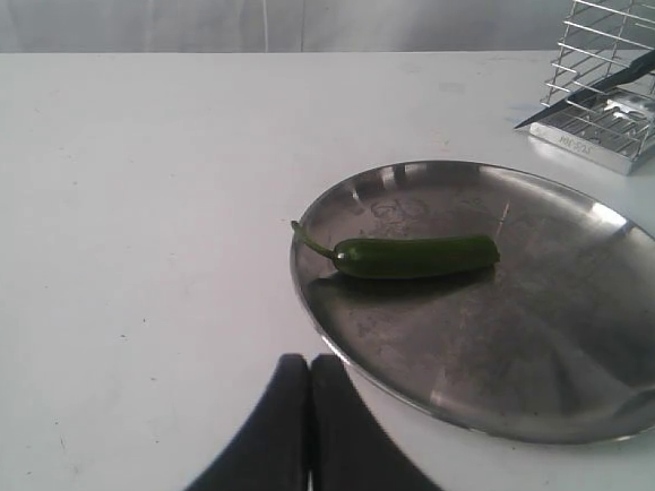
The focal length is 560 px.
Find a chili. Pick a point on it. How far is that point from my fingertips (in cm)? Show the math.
Where the fingertips would meet: at (310, 395), depth ~ 12.0 cm
Chili: at (412, 256), depth ~ 35.7 cm
Forward = object depth - fingertip depth = 35.7 - 12.0 = 23.7 cm
Right of the fingertips ~ 6.9 cm
Down from the fingertips ~ -2.6 cm
Distance = sqrt(forward**2 + right**2 + down**2) = sqrt(23.7**2 + 6.9**2 + (-2.6)**2) = 24.8 cm
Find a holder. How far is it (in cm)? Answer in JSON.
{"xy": [610, 108], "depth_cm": 58.1}
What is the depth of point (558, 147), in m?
0.528
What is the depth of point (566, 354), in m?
0.323
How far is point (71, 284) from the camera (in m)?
0.352
